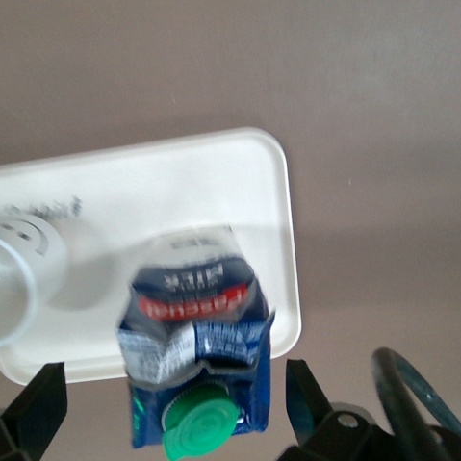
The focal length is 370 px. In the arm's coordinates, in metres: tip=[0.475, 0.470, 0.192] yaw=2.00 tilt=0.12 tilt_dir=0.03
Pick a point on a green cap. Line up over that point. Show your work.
Green cap: pixel (199, 422)
Where the gripper would land: (177, 360)
Gap right in the picture: about 0.010 m
Gap up in the picture: about -0.024 m
Picture right, in the arm's axes = (cos(yaw), sin(yaw)) = (cos(2.00), sin(2.00)) = (-0.416, 0.909)
Picture up, in the arm's axes = (-sin(yaw), cos(yaw)) = (-0.909, -0.416)
Move = gap right * picture right + gap up * picture up = 0.010 * (-0.416, 0.909) + (-0.024) * (-0.909, -0.416) = (0.018, 0.019) m
Goal = tip + move = (0.475, 0.470) + (0.018, 0.019) = (0.493, 0.489) m
Length of the move = sqrt(0.018^2 + 0.019^2) = 0.026 m
Already lined up (within 0.02 m)? 0.026 >= 0.02, so no
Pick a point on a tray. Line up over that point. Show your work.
Tray: pixel (109, 200)
Where the gripper would land: (177, 360)
Gap right in the picture: about -0.077 m
Gap up in the picture: about 0.047 m
Picture right, in the arm's axes = (cos(yaw), sin(yaw)) = (cos(2.00), sin(2.00)) = (-0.416, 0.909)
Picture up, in the arm's axes = (-sin(yaw), cos(yaw)) = (-0.909, -0.416)
Move = gap right * picture right + gap up * picture up = -0.077 * (-0.416, 0.909) + 0.047 * (-0.909, -0.416) = (-0.011, -0.090) m
Goal = tip + move = (0.475, 0.470) + (-0.011, -0.090) = (0.464, 0.380) m
Length of the move = sqrt((-0.011)^2 + (-0.090)^2) = 0.091 m
Already lined up (within 0.02 m)? 0.091 >= 0.02, so no
